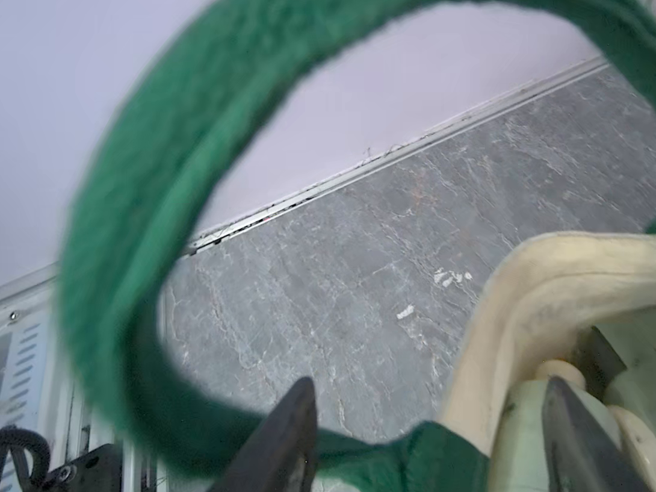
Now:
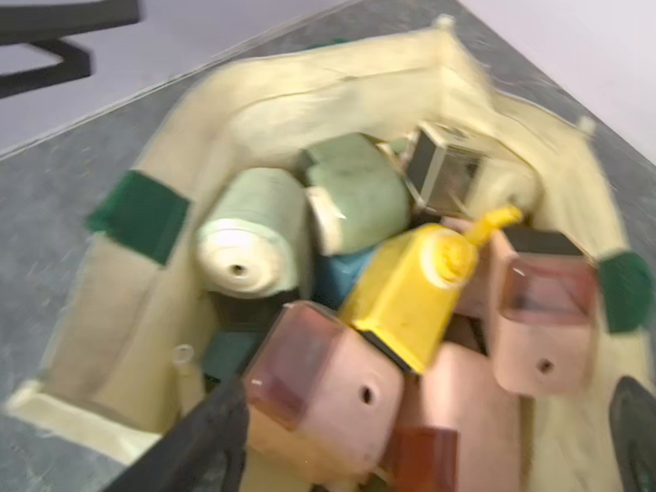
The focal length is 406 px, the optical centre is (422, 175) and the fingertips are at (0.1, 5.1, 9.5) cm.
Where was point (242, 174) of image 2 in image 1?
[529, 384]
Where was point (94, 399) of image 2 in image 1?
out of view
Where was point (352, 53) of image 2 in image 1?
out of view
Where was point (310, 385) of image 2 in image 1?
out of view
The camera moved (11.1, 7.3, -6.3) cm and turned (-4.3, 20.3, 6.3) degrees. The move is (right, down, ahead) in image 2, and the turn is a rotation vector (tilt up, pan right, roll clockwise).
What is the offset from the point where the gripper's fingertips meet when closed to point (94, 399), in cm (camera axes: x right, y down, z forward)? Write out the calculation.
Same point in image 1: out of view, so can't triangulate
Depth ≈ 18.6 cm
Right of the camera ≈ -15.1 cm
Down from the camera ≈ 9.6 cm
From the fingertips = (right, down, depth) - fingertips = (-15.1, 9.6, 18.6) - (0.1, 5.1, 9.5) = (-15.2, 4.5, 9.1) cm
Between the fingers? no
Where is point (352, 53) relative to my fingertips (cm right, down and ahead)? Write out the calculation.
Same point in image 1: out of view, so can't triangulate
Depth ≈ 27.6 cm
Right of the camera ≈ -4.8 cm
Down from the camera ≈ -7.7 cm
From the fingertips = (right, down, depth) - fingertips = (-4.8, -7.7, 27.6) - (0.1, 5.1, 9.5) = (-4.9, -12.8, 18.1) cm
Between the fingers? no
